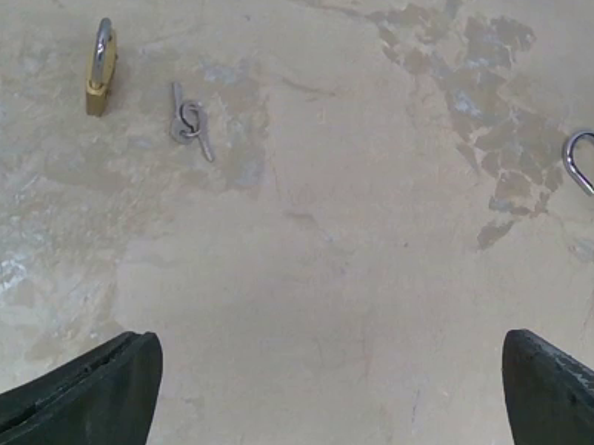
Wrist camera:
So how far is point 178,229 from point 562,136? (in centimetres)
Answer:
28.0 centimetres
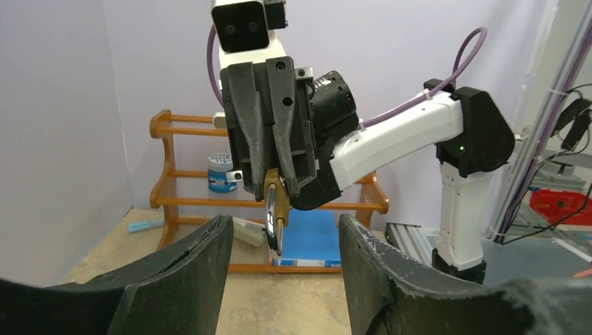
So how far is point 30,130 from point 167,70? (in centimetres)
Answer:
30.7 centimetres
